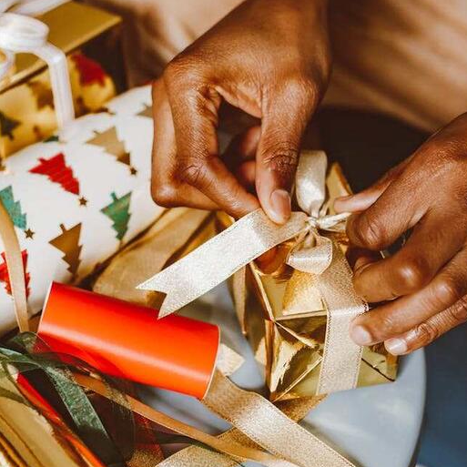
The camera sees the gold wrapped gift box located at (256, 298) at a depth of 54.6 centimetres.
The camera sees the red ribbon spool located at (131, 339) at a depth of 52.5 centimetres.
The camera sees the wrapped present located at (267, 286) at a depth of 52.8 centimetres.
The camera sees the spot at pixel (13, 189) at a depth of 56.2 centimetres.
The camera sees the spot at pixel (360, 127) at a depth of 79.1 centimetres.
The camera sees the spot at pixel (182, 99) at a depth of 55.3 centimetres.
